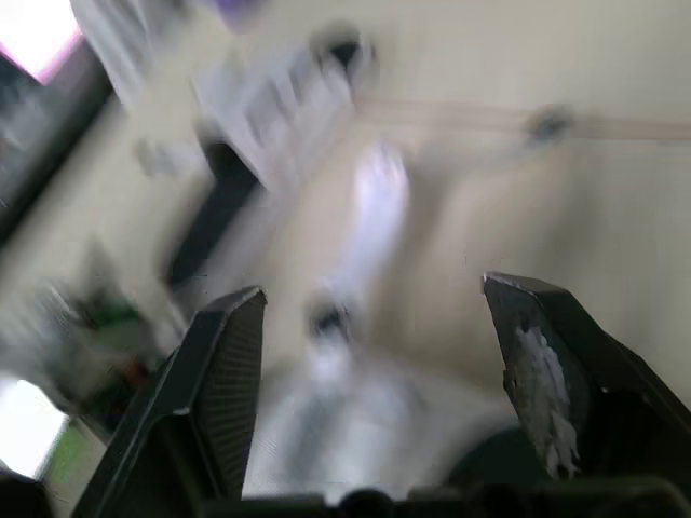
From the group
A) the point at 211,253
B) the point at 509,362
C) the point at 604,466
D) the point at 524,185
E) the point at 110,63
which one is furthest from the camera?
the point at 110,63

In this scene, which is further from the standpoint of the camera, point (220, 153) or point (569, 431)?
point (220, 153)

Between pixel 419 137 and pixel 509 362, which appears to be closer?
pixel 509 362

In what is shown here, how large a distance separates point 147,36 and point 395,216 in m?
0.74

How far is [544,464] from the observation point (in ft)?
0.25

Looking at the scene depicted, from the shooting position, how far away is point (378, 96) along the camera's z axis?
0.949 ft

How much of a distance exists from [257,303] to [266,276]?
181 mm

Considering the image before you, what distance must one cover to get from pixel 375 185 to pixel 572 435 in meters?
0.20

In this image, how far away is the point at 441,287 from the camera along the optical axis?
201 mm

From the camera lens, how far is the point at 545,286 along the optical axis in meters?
0.08

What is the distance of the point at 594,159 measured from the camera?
187 mm

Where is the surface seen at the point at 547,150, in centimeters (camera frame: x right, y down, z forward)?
(9.7, -5.3, 20.2)

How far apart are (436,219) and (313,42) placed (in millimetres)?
237

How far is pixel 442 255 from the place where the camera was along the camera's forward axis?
0.684 feet

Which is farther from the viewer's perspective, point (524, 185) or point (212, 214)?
point (212, 214)

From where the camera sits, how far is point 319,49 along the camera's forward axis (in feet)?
1.18

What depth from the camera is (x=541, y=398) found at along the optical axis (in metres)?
0.07

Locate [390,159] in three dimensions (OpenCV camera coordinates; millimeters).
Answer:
(27, -61, 257)

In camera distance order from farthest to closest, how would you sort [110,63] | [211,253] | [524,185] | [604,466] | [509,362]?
[110,63] → [211,253] → [524,185] → [509,362] → [604,466]

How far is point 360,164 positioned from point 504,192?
99 mm

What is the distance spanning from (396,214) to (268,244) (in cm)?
9.8

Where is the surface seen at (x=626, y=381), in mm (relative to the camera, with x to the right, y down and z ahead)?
(41, 18, 61)

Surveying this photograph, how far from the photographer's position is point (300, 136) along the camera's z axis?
28.1 centimetres
